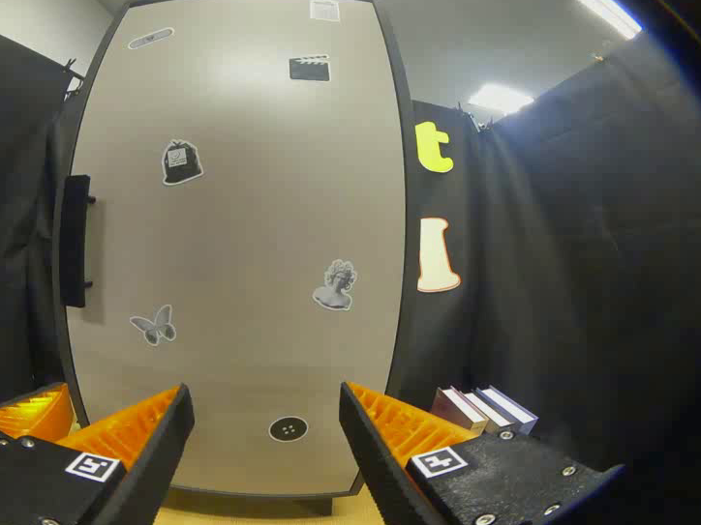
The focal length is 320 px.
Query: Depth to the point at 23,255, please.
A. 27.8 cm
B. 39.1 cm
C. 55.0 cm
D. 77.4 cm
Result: C. 55.0 cm
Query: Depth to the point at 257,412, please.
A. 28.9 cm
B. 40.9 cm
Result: A. 28.9 cm
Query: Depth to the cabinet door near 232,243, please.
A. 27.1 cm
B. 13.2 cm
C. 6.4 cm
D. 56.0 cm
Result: A. 27.1 cm
